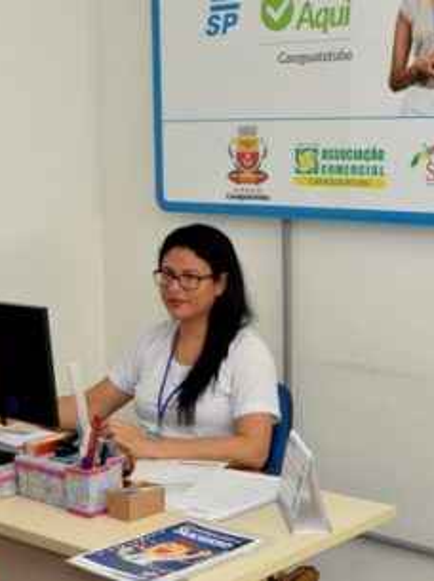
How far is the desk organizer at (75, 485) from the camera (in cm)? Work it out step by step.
Edges: (15, 482), (122, 486)
True span ≈ 21.8 cm
Span in pixels = √((122 - 15)² + (486 - 482)²) = 107 px
Focal length ≈ 1340 px
Distance from the camera = focal length · true span / span in pixels = 1340 · 21.8 / 107 = 273.0 cm
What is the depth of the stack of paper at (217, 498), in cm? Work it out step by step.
Edges: (170, 510), (277, 477)
True span ≈ 23.4 cm
Span in pixels = √((277 - 170)² + (510 - 477)²) = 112 px
Distance from the camera = focal length · true span / span in pixels = 1340 · 23.4 / 112 = 280.0 cm
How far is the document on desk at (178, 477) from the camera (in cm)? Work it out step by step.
Edges: (134, 466), (226, 468)
True span ≈ 20.2 cm
Span in pixels = √((226 - 134)² + (468 - 466)²) = 92 px
Distance from the camera = focal length · true span / span in pixels = 1340 · 20.2 / 92 = 294.2 cm
